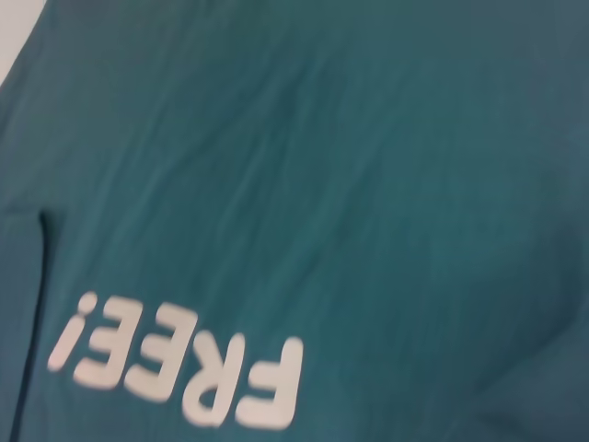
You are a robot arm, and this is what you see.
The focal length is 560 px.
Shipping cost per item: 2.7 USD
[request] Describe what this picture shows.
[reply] A teal piece of fabric, likely a shirt, fills most of the view, with "FREE!" printed on it in pale letters that appear upside down.
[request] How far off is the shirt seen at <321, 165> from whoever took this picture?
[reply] Roughly 14.2 inches
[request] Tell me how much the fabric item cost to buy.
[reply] Can't tell from the photo.
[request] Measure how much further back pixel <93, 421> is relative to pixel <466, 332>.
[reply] Roughly 2.0 inches
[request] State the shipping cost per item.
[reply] The shipping cost per item is 2.7 USD.
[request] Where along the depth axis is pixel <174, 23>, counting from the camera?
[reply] Roughly 18.4 inches
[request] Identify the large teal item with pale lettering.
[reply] A piece of fabric, likely a shirt.
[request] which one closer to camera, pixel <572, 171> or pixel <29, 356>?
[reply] Pixel <572, 171>
